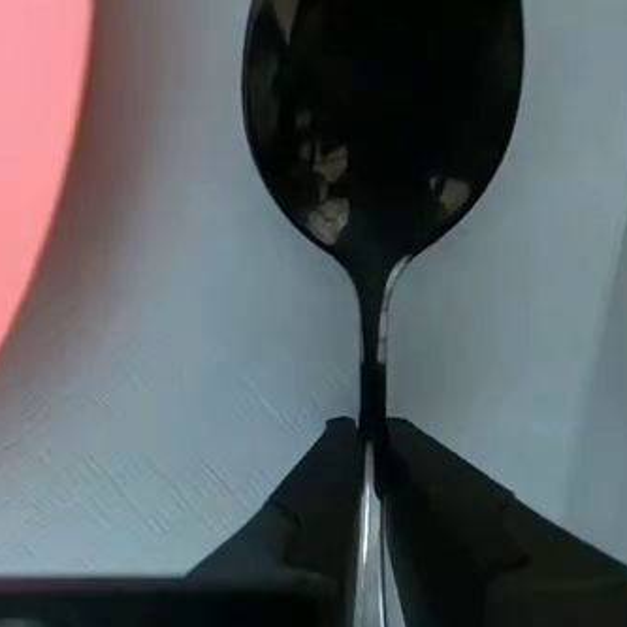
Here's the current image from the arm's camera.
- How far must I push the gripper forward so the fingertips line up with the tray at 191,434?
- 0.5 cm
- Compute the distance between the fingertips and the spoon at 381,132.
- 5.3 cm
- In image terms, is the tray at 191,434 left of the end effector?
- yes
